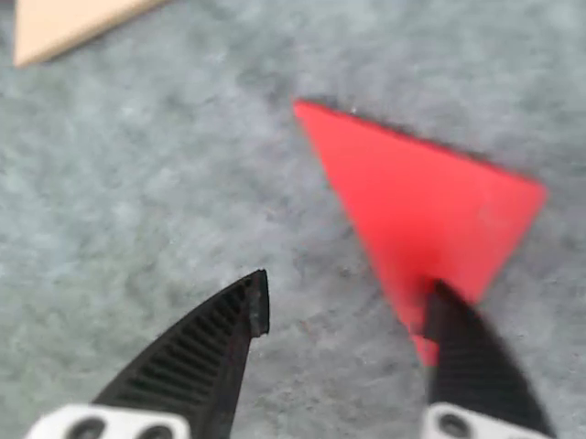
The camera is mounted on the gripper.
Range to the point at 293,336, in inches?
About 5.8 in
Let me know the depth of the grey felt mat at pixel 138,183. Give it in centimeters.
About 12.3 cm
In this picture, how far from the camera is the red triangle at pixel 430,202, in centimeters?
About 11.5 cm
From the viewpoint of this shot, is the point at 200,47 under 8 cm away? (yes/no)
No
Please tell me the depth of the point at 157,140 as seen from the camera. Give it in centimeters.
About 11.6 cm
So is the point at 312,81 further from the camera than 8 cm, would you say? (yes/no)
Yes
